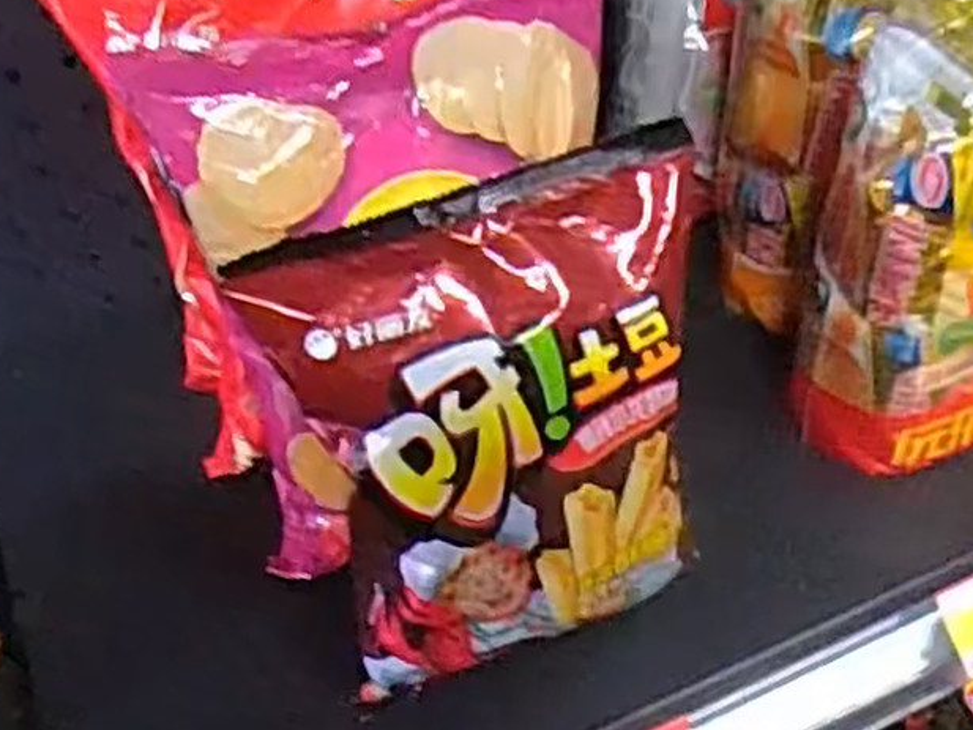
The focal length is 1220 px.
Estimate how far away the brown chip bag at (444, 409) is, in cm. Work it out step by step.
Opposite edges: (222, 297), (688, 137)
Physical size ≈ 16.8 cm
Size in pixels = √((688 - 222)² + (297 - 137)²) = 493 px
Distance from the camera = focal length · physical size / size in pixels = 1220 · 16.8 / 493 = 41.6 cm
